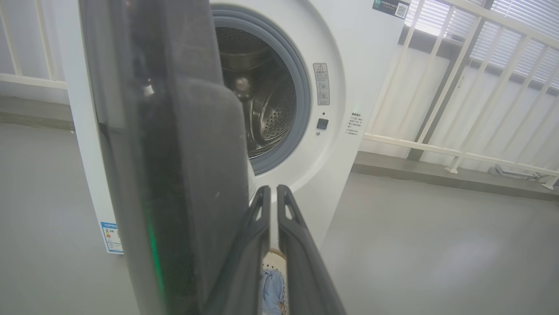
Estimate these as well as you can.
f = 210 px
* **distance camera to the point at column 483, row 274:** 79.3 cm
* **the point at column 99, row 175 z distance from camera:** 45.2 cm
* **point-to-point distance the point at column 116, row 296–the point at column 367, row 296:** 66.6 cm
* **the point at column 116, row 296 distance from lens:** 49.7 cm
